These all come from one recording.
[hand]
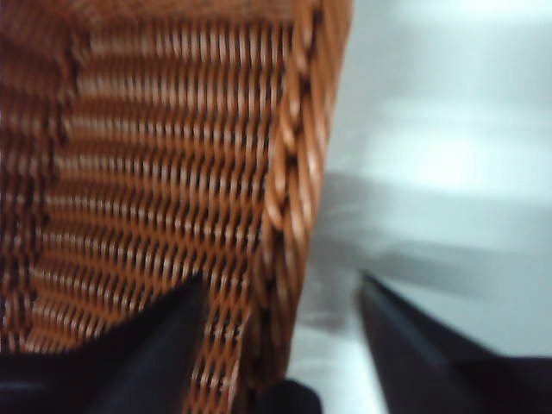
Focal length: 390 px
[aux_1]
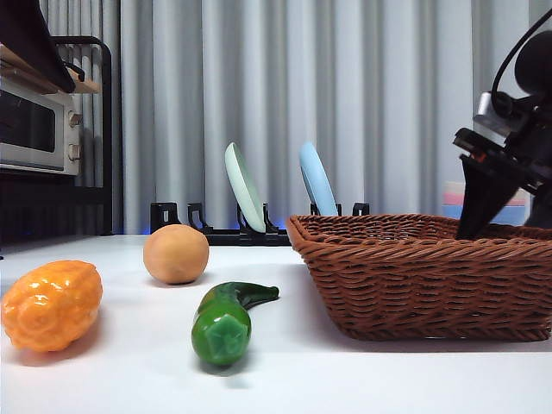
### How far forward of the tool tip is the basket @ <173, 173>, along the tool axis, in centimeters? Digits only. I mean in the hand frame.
8.1

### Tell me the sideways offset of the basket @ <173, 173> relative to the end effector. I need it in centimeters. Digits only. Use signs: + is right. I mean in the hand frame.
-5.5

